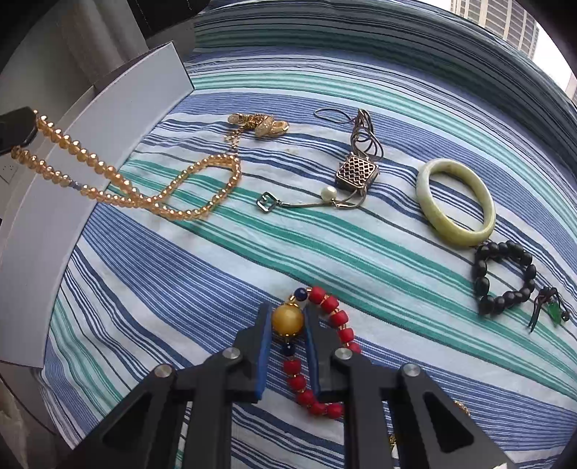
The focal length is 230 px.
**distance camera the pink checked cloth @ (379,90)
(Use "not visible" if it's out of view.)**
not visible

**depth of the spot at (344,392)**
The spot at (344,392) is at a depth of 62 mm.

**what depth is the spot at (267,212) at**
The spot at (267,212) is at a depth of 152 mm.

**striped cloth visible? Write 1 for yes and 0 for no.**
1

